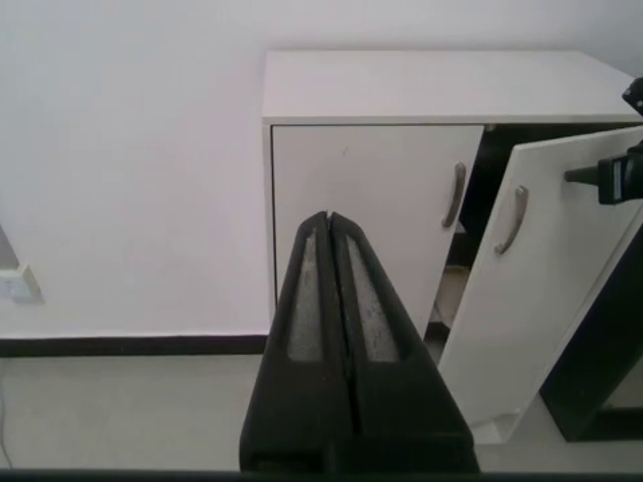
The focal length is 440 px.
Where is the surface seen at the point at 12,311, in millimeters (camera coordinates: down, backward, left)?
(164, -970, 720)

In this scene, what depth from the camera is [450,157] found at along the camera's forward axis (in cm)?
51.6

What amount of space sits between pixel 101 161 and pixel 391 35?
21.23 inches

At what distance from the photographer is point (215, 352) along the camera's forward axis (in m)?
1.10

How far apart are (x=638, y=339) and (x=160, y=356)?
101.1 centimetres

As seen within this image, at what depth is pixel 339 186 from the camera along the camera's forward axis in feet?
1.70

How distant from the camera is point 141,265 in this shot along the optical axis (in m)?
0.92

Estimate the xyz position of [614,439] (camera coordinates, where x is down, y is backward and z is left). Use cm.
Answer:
(44.7, -101.4, -65.4)

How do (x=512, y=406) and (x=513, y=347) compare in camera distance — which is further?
(x=512, y=406)

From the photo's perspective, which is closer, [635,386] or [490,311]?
[490,311]

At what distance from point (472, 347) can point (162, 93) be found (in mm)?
641

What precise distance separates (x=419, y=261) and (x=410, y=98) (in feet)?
0.72

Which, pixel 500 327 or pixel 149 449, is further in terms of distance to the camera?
pixel 149 449

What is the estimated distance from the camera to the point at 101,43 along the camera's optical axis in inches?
25.61

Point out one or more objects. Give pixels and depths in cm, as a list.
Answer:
- cabinet [403,93]: 52.8 cm

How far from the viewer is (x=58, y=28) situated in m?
0.63

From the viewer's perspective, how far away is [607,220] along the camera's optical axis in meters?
0.59

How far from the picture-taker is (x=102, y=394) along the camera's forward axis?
3.292 feet
